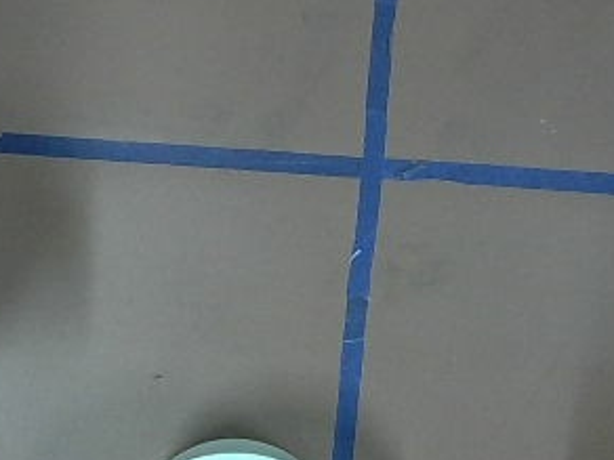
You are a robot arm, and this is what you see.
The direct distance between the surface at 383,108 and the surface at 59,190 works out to 15.5 centimetres.
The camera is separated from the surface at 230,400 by 47.5 centimetres.
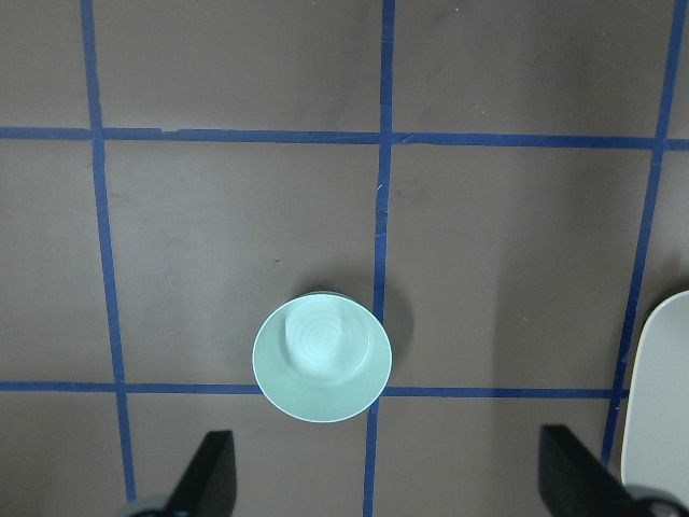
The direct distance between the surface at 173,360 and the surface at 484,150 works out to 34.2 centimetres.
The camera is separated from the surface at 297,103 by 41.7 centimetres.
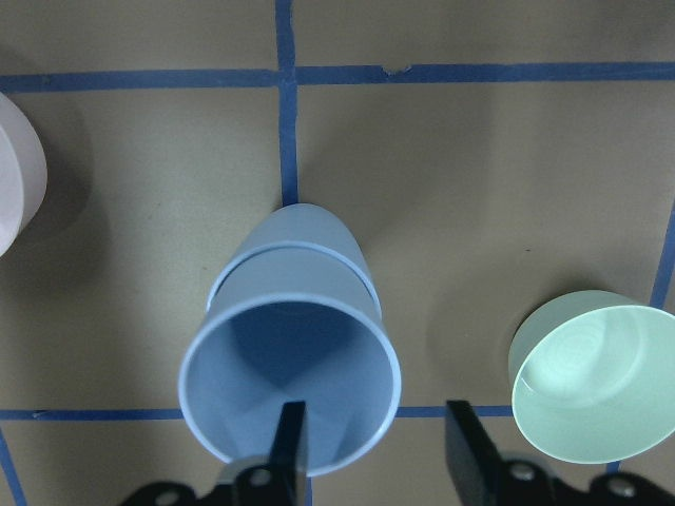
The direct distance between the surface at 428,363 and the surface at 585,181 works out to 15.8 centimetres.
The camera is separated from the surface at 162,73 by 27.7 centimetres.
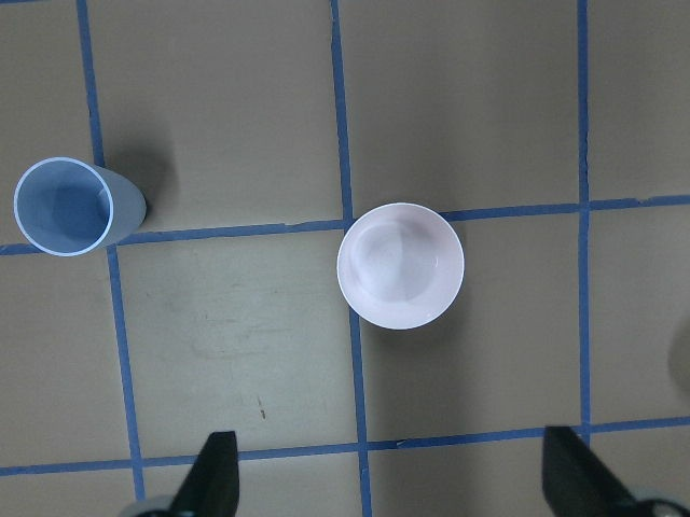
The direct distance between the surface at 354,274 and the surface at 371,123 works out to 15.0 centimetres.
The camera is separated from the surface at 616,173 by 50.2 centimetres.
